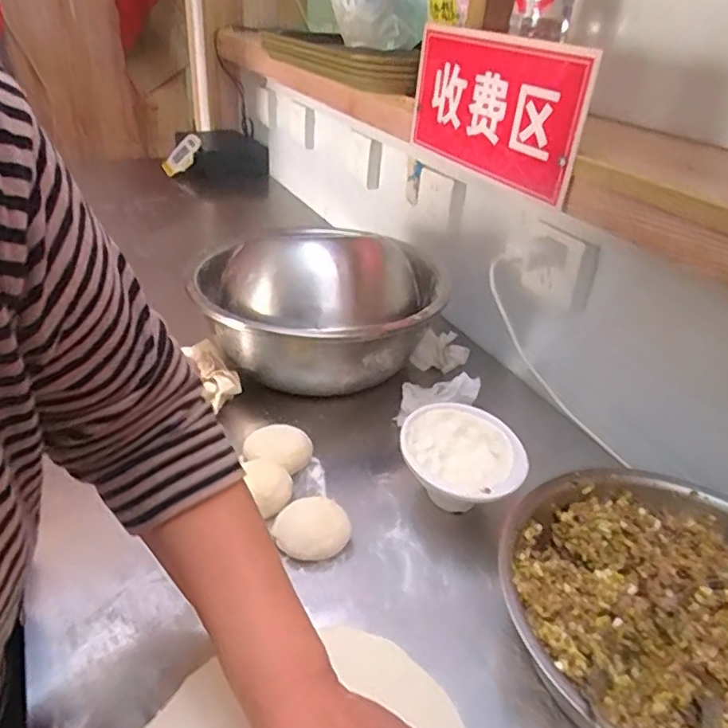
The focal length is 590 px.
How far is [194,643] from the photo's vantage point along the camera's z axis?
44.5 cm

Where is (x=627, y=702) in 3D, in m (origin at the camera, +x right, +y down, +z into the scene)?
(0.186, 0.239, 0.417)

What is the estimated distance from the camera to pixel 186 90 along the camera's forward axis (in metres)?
2.370

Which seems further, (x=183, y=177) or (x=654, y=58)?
(x=183, y=177)

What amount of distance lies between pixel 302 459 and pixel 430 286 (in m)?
0.301

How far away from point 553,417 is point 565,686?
1.451 feet

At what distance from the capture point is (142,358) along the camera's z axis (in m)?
0.346

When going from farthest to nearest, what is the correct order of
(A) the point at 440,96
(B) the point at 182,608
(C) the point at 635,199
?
1. (A) the point at 440,96
2. (C) the point at 635,199
3. (B) the point at 182,608

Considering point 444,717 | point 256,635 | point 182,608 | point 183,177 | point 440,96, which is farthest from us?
point 183,177

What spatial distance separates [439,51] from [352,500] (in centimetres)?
54.5

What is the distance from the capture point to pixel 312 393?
0.716 meters

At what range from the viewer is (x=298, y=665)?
0.345 metres

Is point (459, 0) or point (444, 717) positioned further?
point (459, 0)

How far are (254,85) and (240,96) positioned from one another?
124 mm

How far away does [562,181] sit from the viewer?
0.586m

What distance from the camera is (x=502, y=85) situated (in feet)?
2.067

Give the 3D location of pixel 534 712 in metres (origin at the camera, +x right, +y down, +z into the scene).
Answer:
(0.122, 0.249, 0.423)

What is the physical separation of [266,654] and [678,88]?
2.589 feet

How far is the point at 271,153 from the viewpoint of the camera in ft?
4.930

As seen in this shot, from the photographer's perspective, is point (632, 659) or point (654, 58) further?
point (654, 58)

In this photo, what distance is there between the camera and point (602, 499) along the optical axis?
0.529 m

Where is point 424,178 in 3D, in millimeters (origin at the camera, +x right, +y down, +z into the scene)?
(90, -278, 882)

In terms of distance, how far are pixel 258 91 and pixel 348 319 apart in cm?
99.4
